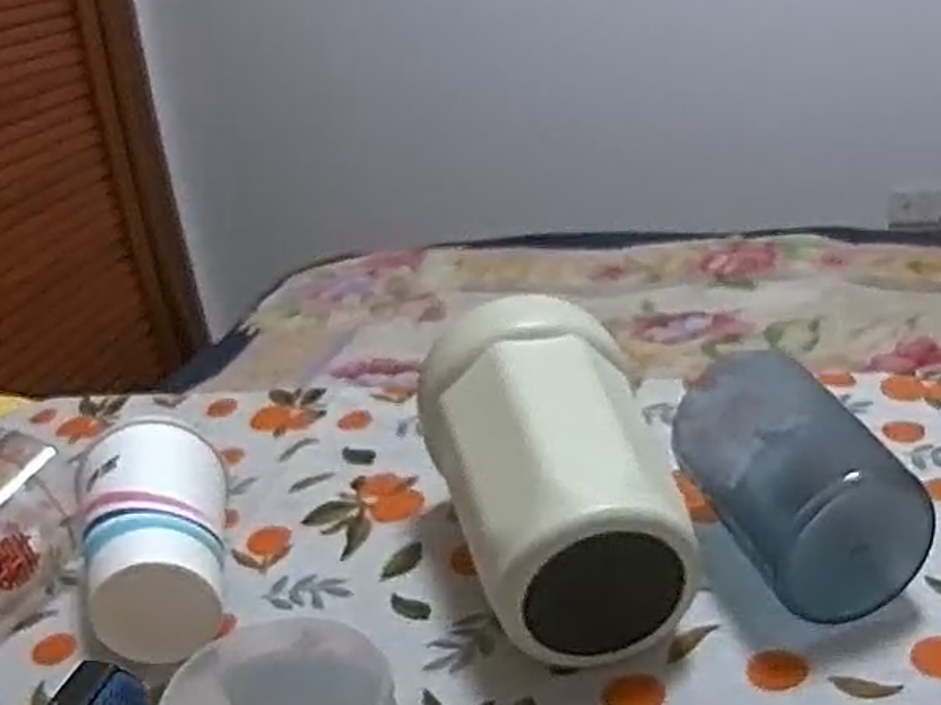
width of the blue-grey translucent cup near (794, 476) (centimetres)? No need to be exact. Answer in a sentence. The estimated width of the blue-grey translucent cup near (794, 476) is 6 centimetres.
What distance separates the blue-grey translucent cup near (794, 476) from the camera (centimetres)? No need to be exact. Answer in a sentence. The distance from the camera to the blue-grey translucent cup near (794, 476) is 32 centimetres.
